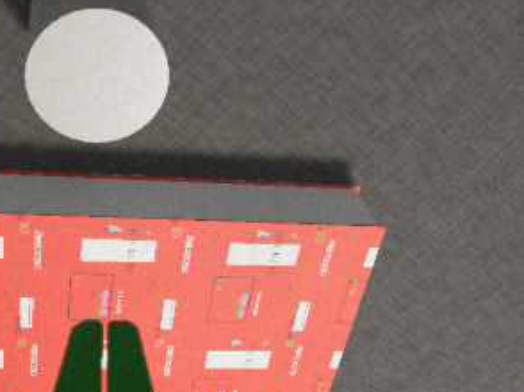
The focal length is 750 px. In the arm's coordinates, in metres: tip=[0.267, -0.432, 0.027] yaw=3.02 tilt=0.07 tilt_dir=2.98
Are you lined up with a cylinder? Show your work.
Cylinder: pixel (95, 50)
Spot straight below the gripper: (84, 62)
Offset right in the image ~ 0.004 m
Offset up in the image ~ 0.003 m
Image right, in the arm's axes = (cos(yaw), sin(yaw)) = (cos(3.02), sin(3.02)) = (-0.993, 0.121)
Image up, in the arm's axes = (-sin(yaw), cos(yaw)) = (-0.121, -0.993)
Move = offset right * image right + offset up * image up = 0.004 * (-0.993, 0.121) + 0.003 * (-0.121, -0.993) = (-0.004, -0.002) m
Goal = tip + move = (0.267, -0.432) + (-0.004, -0.002) = (0.263, -0.434) m
Distance to move = sqrt((-0.004)**2 + (-0.002)**2) = 0.004 m
Lined up (within 0.02 m)? 0.004 < 0.02, so yes
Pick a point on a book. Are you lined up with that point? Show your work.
Book: pixel (106, 250)
Spot straight below the gripper: (84, 62)
Offset right in the image ~ 0.007 m
Offset up in the image ~ -0.090 m
Image right, in the arm's axes = (cos(yaw), sin(yaw)) = (cos(3.02), sin(3.02)) = (-0.993, 0.121)
Image up, in the arm's axes = (-sin(yaw), cos(yaw)) = (-0.121, -0.993)
Move = offset right * image right + offset up * image up = 0.007 * (-0.993, 0.121) + (-0.090) * (-0.121, -0.993) = (0.004, 0.090) m
Goal = tip + move = (0.267, -0.432) + (0.004, 0.090) = (0.271, -0.342) m
Distance to move = sqrt(0.004**2 + 0.090**2) = 0.090 m
Lined up (within 0.02 m)? 0.090 >= 0.02, so no
